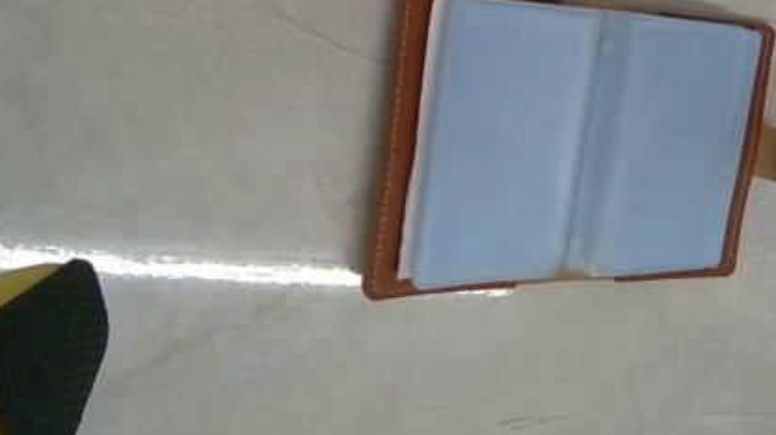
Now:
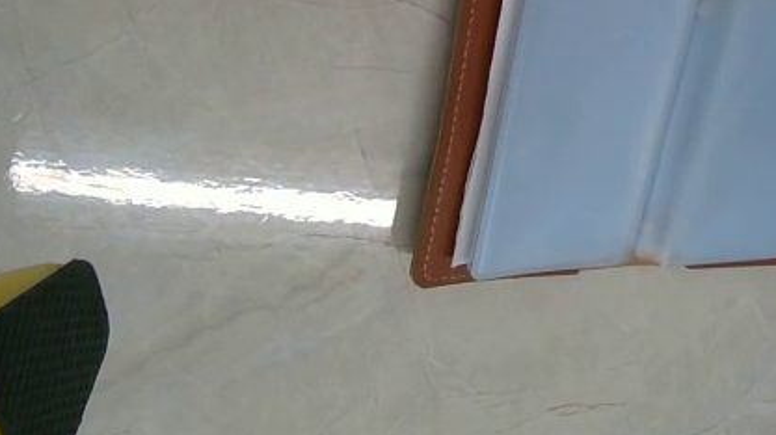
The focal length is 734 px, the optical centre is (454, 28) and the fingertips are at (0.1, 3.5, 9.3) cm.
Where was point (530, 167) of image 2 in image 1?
[461, 187]
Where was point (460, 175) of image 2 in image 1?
[400, 196]
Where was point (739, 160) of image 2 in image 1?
[651, 179]
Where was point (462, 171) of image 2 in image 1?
[401, 193]
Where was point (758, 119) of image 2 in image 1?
[664, 142]
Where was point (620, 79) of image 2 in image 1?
[535, 108]
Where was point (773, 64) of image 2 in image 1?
[671, 92]
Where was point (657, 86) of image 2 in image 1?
[570, 114]
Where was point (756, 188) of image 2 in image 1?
[669, 205]
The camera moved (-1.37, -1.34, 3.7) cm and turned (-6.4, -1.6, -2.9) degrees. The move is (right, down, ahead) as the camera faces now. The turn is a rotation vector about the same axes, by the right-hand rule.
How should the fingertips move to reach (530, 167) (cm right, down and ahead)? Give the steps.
Same point in image 1: (461, 187)
Lens distortion: small
Without the rotation = (461, 187) rotated by (6.4, 1.6, 2.9) degrees = (475, 104)
Shift in y = 104 − 167 = -63 px
Pixels from centre = 104 − 28 = 76 px
Depth = (focal length × move down − pixels from centre × move ahead) ÷ shift = (734 × (-1.34) − 76 × 3.7) ÷ (-63) = (-983.56 − 281.2) ÷ (-63) = -1264.76 ÷ (-63) = 20.1 cm
Right of the camera = (x − centre x) × depth ÷ focal length = (530 − 454) × 20.1 ÷ 734 = 2.1 cm
Down from the camera = (y − centre y) × depth ÷ focal length = (167 − 28) × 20.1 ÷ 734 = 3.8 cm
Offset = (right, down, depth) − fingertips = (2.1, 3.8, 20.1) − (0.1, 3.5, 9.3) = (2.0, 0.3, 10.8) cm
Between the fingers? no
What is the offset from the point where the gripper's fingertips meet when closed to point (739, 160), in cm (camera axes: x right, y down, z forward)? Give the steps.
Same point in image 1: (651, 179)
Lens distortion: small
Without the rotation = (651, 179) rotated by (6.4, 1.6, 2.9) degrees = (664, 106)
Shift in x = 664 − 739 = -75 px
Pixels from centre = 664 − 454 = 210 px
Depth = (focal length × move right − pixels from centre × move ahead) ÷ shift = (734 × (-1.37) − 210 × 3.7) ÷ (-75) = (-1005.58 − 777) ÷ (-75) = -1782.58 ÷ (-75) = 23.8 cm
Right of the camera ≈ 9.4 cm
Down from the camera ≈ 4.4 cm
Offset = (right, down, depth) − fingertips = (9.4, 4.4, 23.8) − (0.1, 3.5, 9.3) = (9.3, 0.9, 14.5) cm
Between the fingers? no
